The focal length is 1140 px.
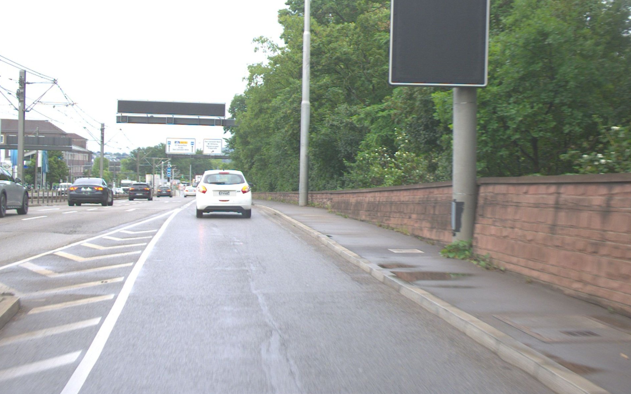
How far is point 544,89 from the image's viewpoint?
2383 centimetres

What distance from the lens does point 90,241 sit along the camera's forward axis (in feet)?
72.4

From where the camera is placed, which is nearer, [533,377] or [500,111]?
[533,377]

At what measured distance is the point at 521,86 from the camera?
24.0 metres

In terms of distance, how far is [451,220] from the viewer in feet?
65.2

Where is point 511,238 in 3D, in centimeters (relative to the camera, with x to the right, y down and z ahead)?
(270, 58, 1574)

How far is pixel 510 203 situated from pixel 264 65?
181ft

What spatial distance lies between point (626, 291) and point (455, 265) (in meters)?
5.67

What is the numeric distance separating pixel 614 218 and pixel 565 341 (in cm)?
248

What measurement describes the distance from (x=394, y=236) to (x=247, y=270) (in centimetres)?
646

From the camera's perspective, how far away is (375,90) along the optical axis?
53426 mm

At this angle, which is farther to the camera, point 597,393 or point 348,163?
point 348,163

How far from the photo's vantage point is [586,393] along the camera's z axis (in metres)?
7.24

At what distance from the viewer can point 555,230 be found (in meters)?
13.5

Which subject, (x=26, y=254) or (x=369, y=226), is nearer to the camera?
(x=26, y=254)

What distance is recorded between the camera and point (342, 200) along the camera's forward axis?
134 feet

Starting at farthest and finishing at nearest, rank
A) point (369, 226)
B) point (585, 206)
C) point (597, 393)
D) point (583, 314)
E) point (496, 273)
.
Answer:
point (369, 226) > point (496, 273) > point (585, 206) > point (583, 314) > point (597, 393)

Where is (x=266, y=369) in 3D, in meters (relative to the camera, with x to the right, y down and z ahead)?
(-0.37, 1.30, 8.65)

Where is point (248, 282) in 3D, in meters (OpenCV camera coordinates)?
(-0.88, 1.11, 14.85)

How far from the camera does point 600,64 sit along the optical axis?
23046 millimetres

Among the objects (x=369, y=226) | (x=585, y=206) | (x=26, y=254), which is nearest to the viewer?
(x=585, y=206)

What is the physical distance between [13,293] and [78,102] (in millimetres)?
57424

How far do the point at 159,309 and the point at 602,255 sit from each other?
4.69 metres
